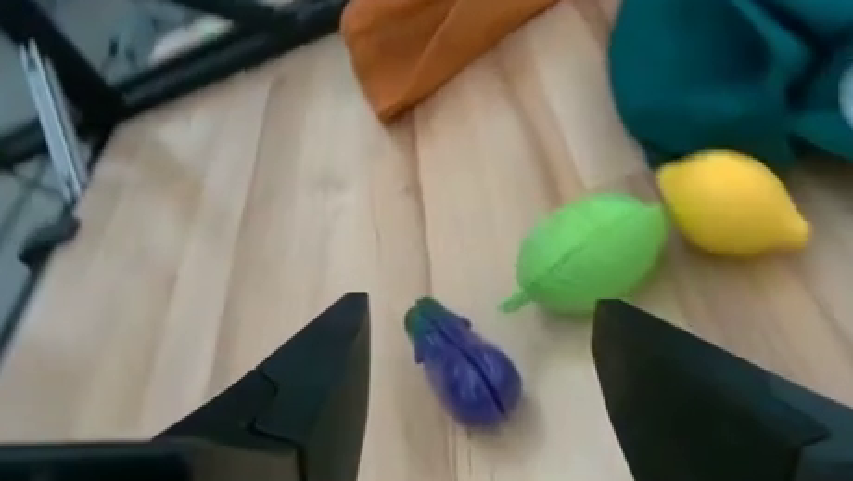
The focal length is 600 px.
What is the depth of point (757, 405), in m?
0.067
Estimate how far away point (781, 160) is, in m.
0.262
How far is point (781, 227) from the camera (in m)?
0.247
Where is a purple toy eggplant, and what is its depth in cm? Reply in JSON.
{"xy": [473, 376], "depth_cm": 24.6}
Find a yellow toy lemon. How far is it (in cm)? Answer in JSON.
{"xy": [729, 205], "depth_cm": 25.0}
